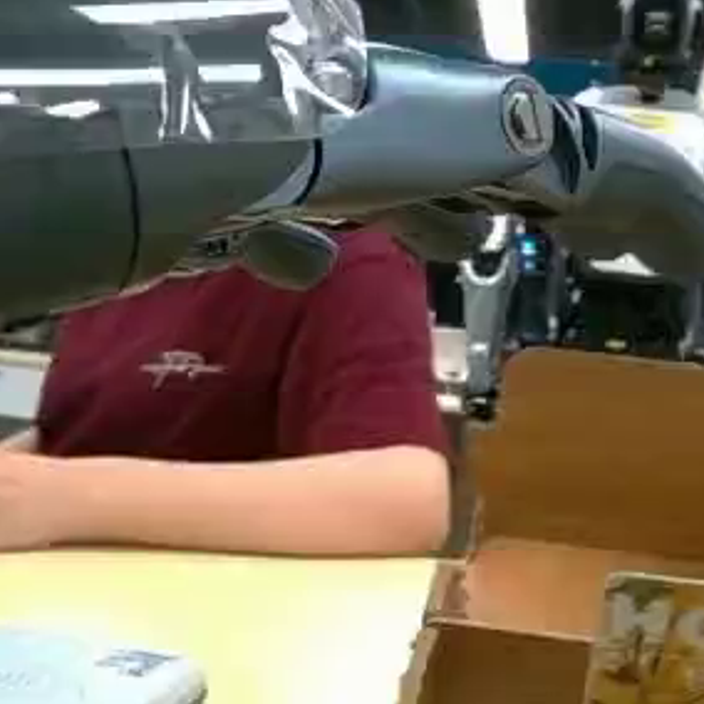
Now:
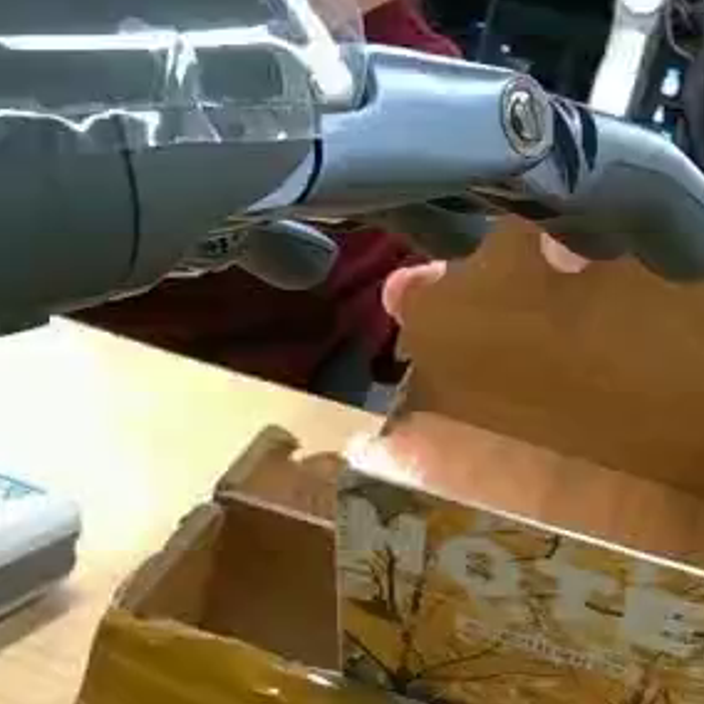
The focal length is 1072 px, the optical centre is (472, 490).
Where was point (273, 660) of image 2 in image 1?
out of view
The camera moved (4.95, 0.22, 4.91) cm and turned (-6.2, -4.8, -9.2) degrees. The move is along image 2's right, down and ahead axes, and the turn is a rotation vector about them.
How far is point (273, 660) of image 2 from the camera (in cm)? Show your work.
Match in image 1: out of view, so can't triangulate
Depth ≈ 15.0 cm
